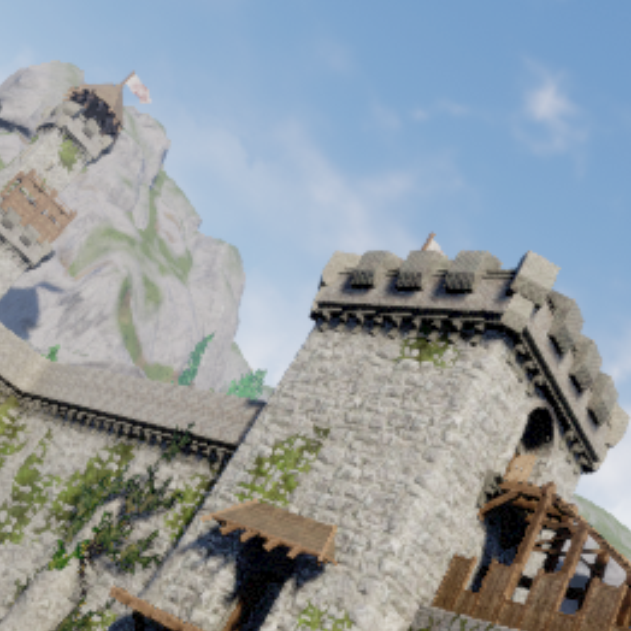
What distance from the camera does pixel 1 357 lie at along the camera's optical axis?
166 feet

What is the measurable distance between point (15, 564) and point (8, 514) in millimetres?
4238

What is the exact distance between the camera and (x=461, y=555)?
26711 mm

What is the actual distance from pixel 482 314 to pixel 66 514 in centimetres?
2487

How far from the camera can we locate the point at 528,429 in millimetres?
31803

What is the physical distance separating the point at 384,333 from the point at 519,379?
6008 mm

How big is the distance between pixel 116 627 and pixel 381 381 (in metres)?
13.3

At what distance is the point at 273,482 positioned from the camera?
96.6 feet

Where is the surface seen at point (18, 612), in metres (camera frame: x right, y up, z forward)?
(-13.32, -13.71, 35.67)

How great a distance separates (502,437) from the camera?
28233 millimetres

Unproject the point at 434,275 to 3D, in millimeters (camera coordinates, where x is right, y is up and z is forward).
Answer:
(5050, 1492, 31562)

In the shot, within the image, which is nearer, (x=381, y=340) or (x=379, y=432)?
(x=379, y=432)

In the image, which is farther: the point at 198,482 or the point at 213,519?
the point at 198,482

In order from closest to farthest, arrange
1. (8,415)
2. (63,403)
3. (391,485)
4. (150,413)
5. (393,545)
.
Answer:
(393,545) → (391,485) → (150,413) → (63,403) → (8,415)

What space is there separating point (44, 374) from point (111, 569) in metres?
19.1

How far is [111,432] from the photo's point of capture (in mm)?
43533

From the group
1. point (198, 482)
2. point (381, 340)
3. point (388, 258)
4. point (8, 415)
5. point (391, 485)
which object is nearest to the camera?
point (391, 485)

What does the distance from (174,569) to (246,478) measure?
4309 millimetres

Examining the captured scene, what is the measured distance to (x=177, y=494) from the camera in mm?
36458

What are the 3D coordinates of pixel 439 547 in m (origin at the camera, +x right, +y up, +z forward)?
(4.36, -8.10, 25.74)

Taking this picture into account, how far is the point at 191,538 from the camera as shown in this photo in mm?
29847

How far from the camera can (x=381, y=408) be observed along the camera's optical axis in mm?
28921

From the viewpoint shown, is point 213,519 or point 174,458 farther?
point 174,458
